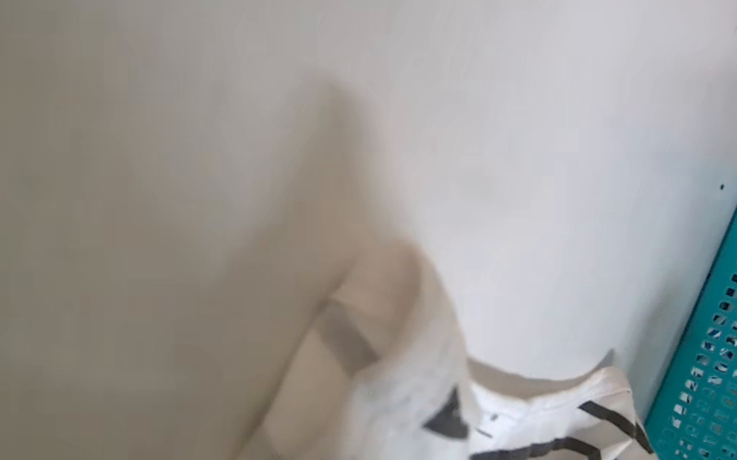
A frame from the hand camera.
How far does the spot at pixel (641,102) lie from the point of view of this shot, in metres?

around 0.144 metres

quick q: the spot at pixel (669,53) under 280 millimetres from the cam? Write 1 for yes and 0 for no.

1

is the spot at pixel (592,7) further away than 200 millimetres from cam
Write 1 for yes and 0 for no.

0

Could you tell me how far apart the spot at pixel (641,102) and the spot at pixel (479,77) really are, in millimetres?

around 90 millimetres

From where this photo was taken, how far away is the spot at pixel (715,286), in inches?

around 14.8 inches

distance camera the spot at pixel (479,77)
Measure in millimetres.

around 78 millimetres

